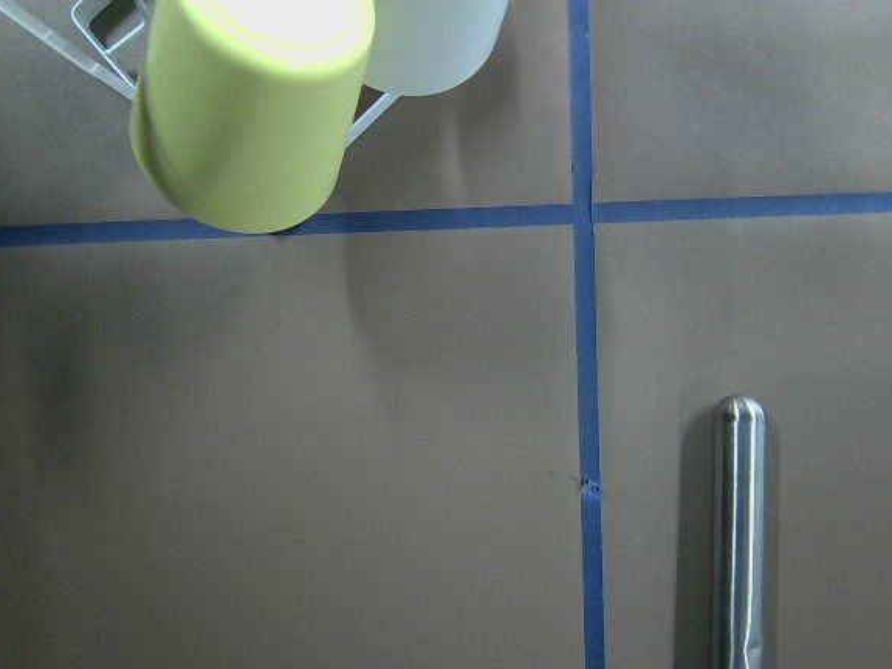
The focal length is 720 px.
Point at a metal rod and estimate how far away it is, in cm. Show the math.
Location: (741, 421)
Edge pixels: (714, 569), (762, 570)
Apparent size = √((762 − 714)² + (570 − 569)²) = 48 px
Physical size ≈ 2.3 cm
Distance from the camera = focal length × physical size / apparent size = 720 × 2.3 / 48 = 34.5 cm
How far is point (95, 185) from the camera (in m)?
0.348
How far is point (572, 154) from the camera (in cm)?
34.5
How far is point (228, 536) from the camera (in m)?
0.357
